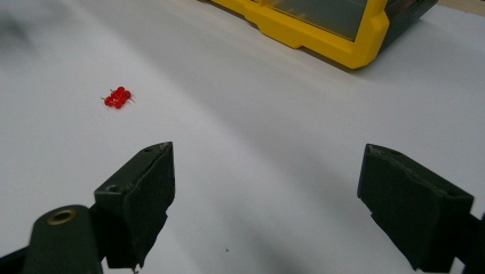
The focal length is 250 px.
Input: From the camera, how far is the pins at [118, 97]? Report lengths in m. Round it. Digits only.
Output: 0.23
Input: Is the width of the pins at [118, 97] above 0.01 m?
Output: Yes.
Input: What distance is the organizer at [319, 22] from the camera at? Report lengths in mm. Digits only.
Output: 241
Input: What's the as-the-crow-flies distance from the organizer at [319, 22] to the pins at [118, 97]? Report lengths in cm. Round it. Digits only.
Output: 21
